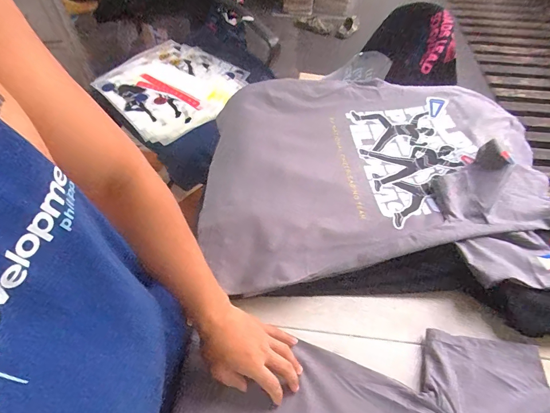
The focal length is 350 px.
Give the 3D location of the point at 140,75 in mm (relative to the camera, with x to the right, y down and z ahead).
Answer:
(-514, -498, 1317)

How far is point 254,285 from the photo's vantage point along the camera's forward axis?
1.864 feet

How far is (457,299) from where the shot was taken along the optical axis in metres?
0.590

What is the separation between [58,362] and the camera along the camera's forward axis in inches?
9.10

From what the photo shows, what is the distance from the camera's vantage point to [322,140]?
804 millimetres

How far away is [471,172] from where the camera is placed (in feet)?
2.299

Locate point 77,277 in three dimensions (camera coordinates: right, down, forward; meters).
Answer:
(-0.144, 0.051, 0.251)

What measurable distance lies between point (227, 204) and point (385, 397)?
412mm

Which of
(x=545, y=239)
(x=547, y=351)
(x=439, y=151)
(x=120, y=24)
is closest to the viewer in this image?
(x=547, y=351)

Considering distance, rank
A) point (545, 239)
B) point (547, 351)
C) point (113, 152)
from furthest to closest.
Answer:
point (545, 239) > point (547, 351) > point (113, 152)

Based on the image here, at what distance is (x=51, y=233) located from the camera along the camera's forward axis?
22.6cm

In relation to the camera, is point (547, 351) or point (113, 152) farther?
point (547, 351)

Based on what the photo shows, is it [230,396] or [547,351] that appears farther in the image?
[547,351]

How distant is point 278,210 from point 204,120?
2.078ft

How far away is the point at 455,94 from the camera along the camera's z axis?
2.880ft

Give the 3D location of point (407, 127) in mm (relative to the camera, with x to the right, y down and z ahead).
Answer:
(317, -189, 838)

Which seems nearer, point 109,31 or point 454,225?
point 454,225

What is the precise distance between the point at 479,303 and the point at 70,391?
1.941 feet

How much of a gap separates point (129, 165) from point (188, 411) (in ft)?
1.168

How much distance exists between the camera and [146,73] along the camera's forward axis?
134.3 cm

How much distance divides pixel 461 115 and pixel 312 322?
61.7 cm

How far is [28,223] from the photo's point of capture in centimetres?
21.0

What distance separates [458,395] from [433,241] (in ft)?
0.775
